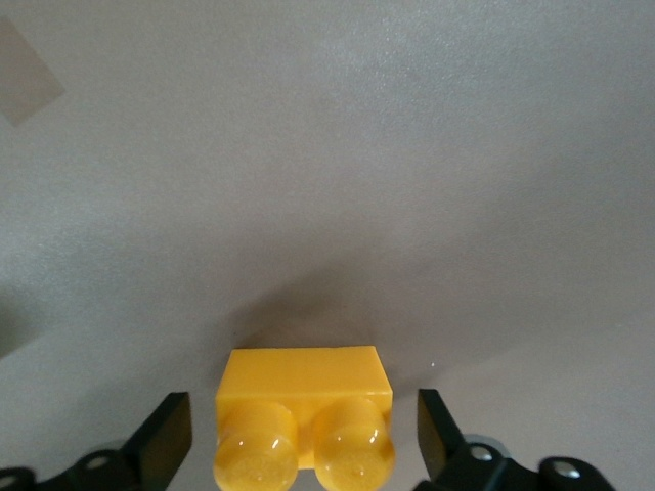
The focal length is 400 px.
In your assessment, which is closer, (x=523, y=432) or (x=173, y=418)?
(x=173, y=418)

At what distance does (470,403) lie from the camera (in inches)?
7.23

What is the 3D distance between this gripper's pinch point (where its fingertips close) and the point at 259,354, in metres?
0.027

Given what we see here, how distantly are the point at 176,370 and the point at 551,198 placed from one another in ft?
0.575

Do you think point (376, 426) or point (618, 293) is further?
point (618, 293)

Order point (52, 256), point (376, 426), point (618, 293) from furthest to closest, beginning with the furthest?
point (618, 293) > point (52, 256) > point (376, 426)

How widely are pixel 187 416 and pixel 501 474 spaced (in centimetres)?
11.0

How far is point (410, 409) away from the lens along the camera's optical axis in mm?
182

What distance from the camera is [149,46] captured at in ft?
0.467

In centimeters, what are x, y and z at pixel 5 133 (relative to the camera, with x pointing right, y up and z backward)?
(-11.8, 4.2, -14.3)

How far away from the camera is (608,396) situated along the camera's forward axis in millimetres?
190

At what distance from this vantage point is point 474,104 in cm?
15.8

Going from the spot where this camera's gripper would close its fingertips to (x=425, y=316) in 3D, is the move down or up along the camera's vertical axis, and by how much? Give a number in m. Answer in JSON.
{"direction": "up", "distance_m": 0.033}

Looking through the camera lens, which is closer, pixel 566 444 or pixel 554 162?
pixel 554 162

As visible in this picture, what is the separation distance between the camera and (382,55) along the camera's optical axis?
5.93 inches

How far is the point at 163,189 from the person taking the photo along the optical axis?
153mm

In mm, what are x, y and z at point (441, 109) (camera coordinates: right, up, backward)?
(44, 56, -157)

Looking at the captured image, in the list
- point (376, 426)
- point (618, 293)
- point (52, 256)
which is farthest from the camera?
point (618, 293)

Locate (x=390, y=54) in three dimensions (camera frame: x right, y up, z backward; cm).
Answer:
(2.3, 7.5, -15.1)

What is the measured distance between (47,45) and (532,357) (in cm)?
23.3

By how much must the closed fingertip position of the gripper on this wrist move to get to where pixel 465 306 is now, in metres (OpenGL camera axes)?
(0.069, 0.037, -0.010)

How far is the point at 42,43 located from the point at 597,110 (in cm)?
21.4

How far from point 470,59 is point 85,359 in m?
0.197

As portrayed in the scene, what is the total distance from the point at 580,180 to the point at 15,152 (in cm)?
22.4

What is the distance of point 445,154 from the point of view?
0.160 m

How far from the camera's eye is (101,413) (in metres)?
0.168

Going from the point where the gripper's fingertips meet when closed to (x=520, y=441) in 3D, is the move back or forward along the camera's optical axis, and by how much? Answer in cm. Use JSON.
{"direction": "forward", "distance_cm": 2.6}
